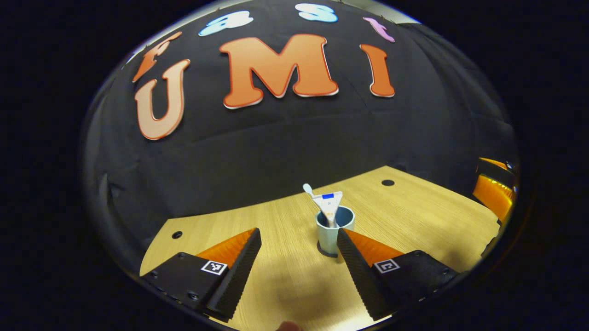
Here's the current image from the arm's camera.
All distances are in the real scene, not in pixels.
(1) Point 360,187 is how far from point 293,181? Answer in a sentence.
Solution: My estimate is 26.7 cm.
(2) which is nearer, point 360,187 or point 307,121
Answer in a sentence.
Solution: Point 307,121 is closest.
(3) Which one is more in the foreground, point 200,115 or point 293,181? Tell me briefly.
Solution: Should be point 200,115.
